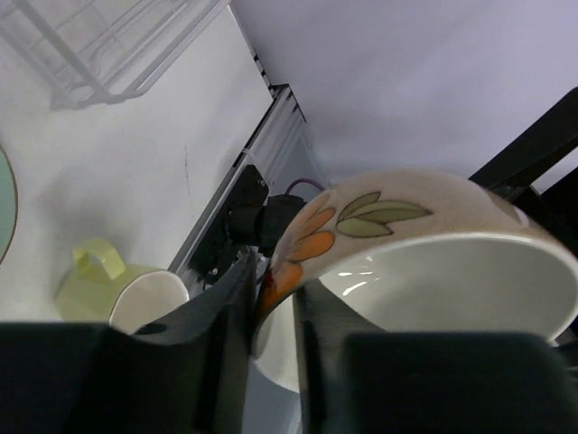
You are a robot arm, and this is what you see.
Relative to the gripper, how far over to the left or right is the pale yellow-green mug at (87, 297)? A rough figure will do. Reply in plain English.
Centering the tool tip on the pale yellow-green mug at (87, 297) calls for a sideways translation of 169mm to the left.
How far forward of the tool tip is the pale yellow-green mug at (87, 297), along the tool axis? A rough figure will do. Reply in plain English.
Along where the gripper points, the separation between its tips and the pale yellow-green mug at (87, 297) is 58mm.
